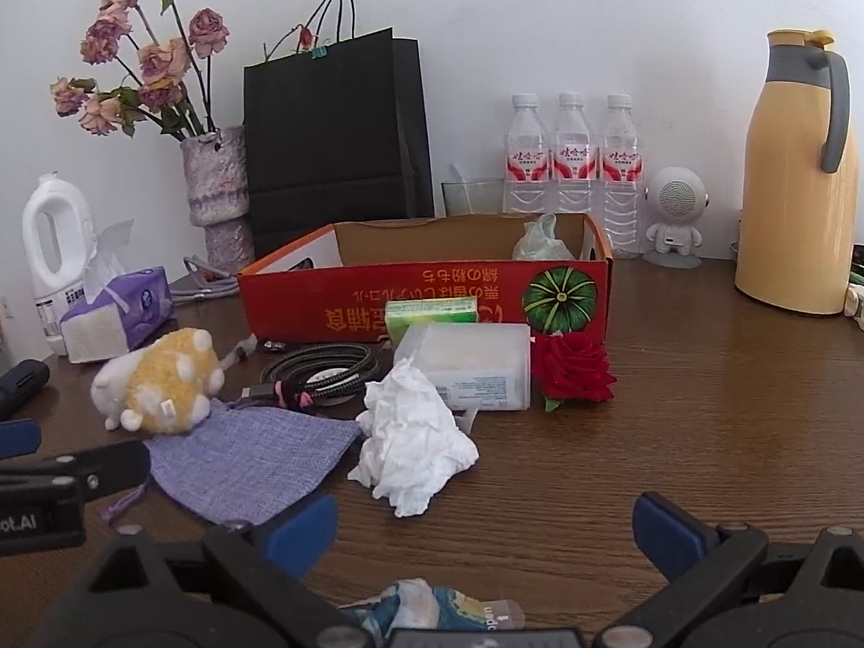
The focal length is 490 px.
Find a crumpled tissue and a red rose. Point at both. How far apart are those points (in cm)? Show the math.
Crumpled tissue: pixel (413, 440), depth ~ 24.1 cm
Red rose: pixel (573, 368), depth ~ 29.7 cm
Gap in the image plane ~ 9.8 cm
Depth gap = 29.7 - 24.1 = 5.6 cm
Straight-line distance = sqrt(gap in the image plane**2 + depth gap**2) = sqrt(9.8**2 + 5.6**2) = 11.3 cm
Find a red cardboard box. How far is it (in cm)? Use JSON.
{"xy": [300, 305], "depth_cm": 40.3}
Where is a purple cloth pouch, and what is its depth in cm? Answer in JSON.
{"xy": [249, 460], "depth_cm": 26.5}
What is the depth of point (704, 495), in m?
0.23
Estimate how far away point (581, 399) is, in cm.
31.8
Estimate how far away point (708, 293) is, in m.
0.50
